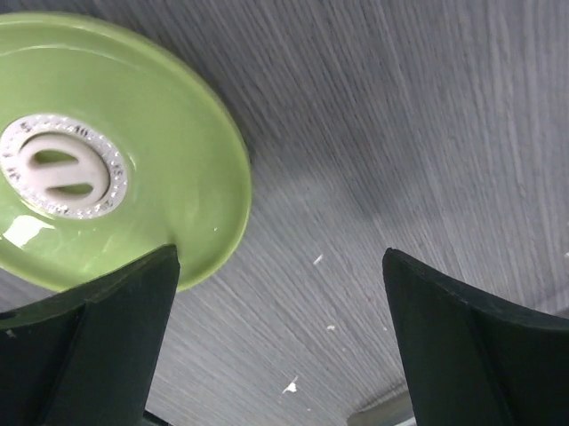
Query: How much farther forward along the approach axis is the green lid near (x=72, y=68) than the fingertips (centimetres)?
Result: 2.1 centimetres
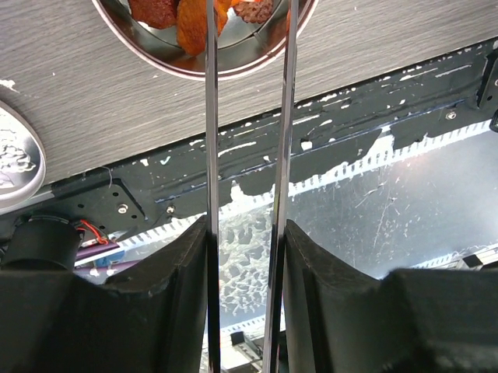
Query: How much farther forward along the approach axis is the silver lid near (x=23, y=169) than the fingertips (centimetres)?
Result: 11.4 centimetres
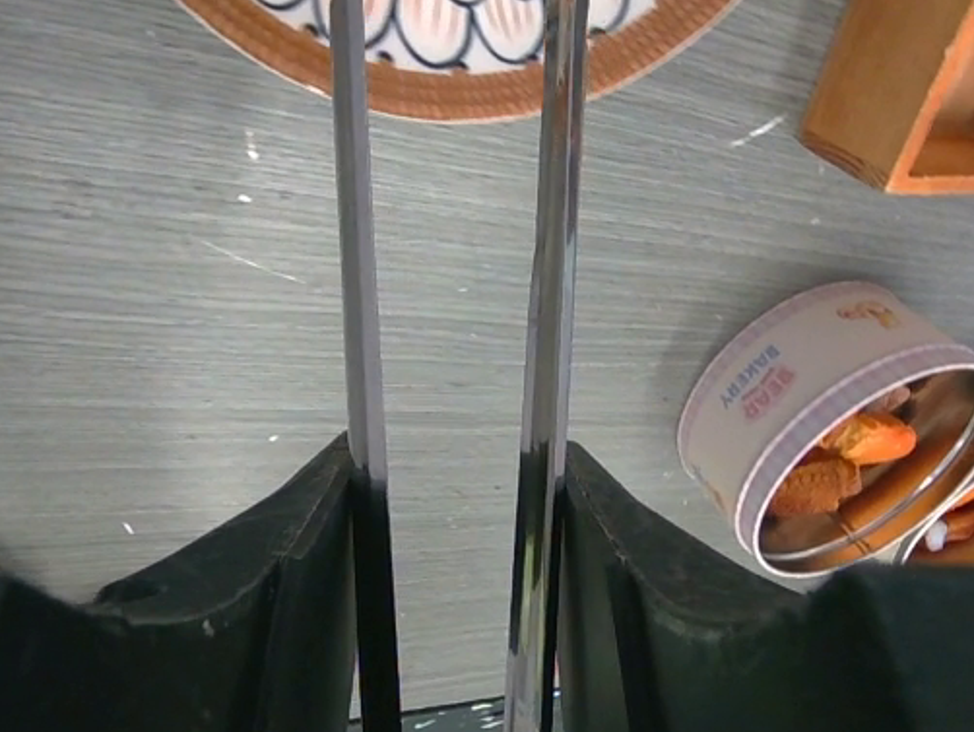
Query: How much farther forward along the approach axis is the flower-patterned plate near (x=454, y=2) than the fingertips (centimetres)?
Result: 12.7 centimetres
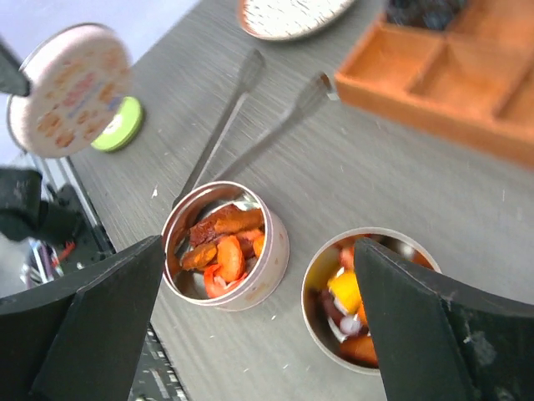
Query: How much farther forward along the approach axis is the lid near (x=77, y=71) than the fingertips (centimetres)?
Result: 17.4 centimetres
